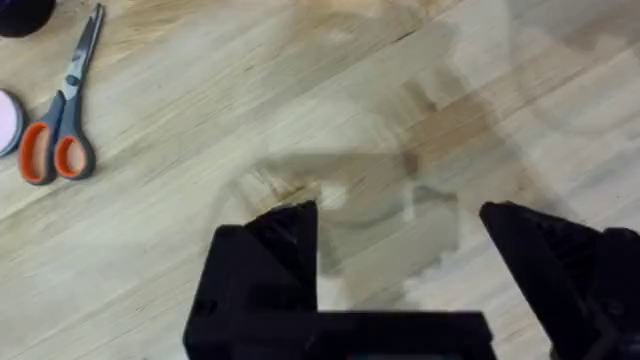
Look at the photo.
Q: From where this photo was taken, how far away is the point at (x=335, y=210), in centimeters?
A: 39.9 cm.
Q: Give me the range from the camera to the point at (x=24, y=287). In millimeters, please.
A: 400 mm.
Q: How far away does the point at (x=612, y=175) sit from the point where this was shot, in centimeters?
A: 39.6 cm.
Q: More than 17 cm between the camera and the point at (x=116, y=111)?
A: Yes.
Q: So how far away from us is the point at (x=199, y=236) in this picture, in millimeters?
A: 400 mm.
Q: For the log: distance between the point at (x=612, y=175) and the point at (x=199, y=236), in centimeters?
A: 45.6 cm.
